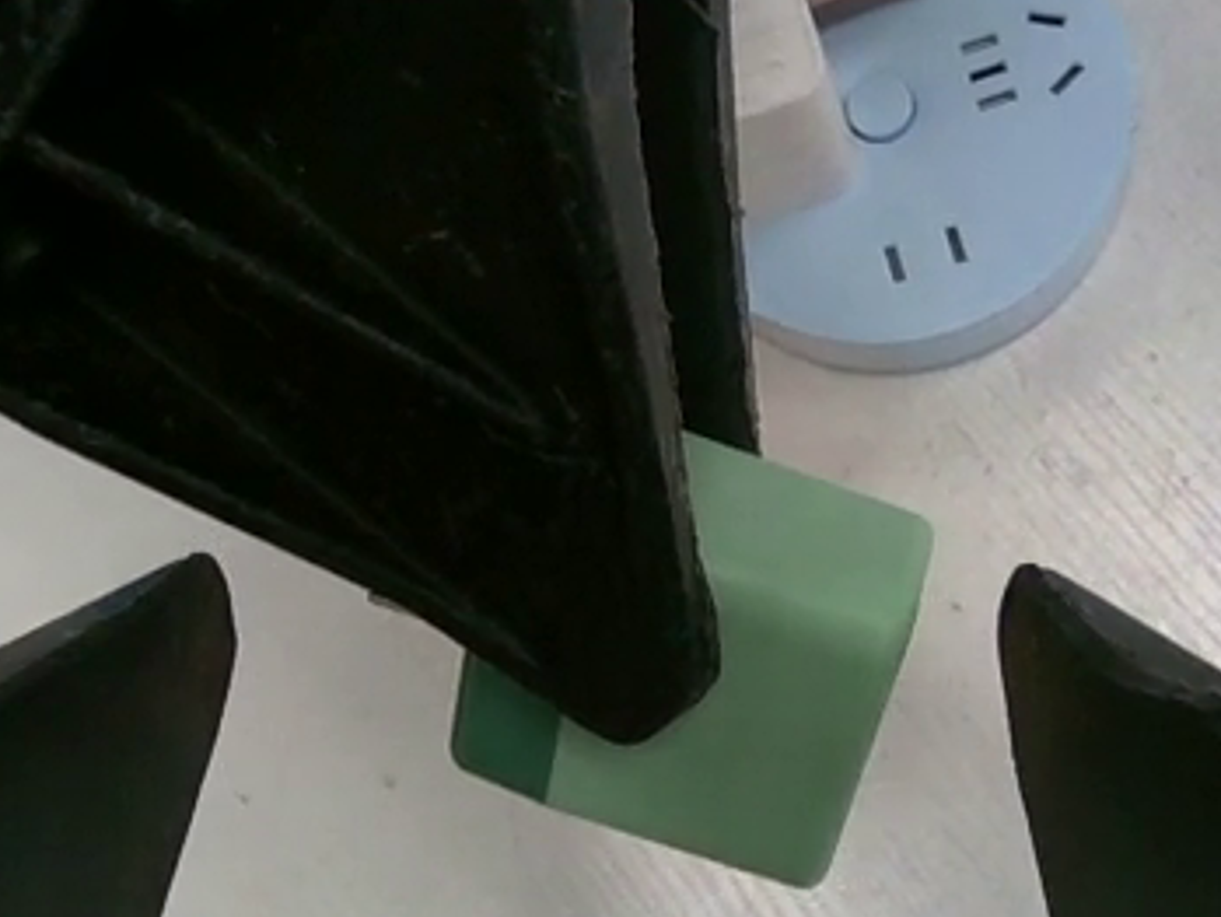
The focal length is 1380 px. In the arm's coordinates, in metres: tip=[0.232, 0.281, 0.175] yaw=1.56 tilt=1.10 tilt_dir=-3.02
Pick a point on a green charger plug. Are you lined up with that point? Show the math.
Green charger plug: at (813, 565)
Spot straight below the gripper: (611, 596)
Offset right in the picture ~ 0.023 m
Offset up in the picture ~ 0.002 m
Picture right, in the arm's axes = (cos(yaw), sin(yaw)) = (cos(1.56), sin(1.56)) = (0.011, 1.000)
Picture up, in the arm's axes = (-sin(yaw), cos(yaw)) = (-1.000, 0.011)
Move = offset right * picture right + offset up * picture up = 0.023 * (0.011, 1.000) + 0.002 * (-1.000, 0.011) = (-0.002, 0.023) m
New position = tip + move = (0.232, 0.281) + (-0.002, 0.023) = (0.230, 0.304) m
Distance to move = sqrt((-0.002)**2 + 0.023**2) = 0.023 m
Lined up (within 0.02 m)? 0.023 >= 0.02, so no
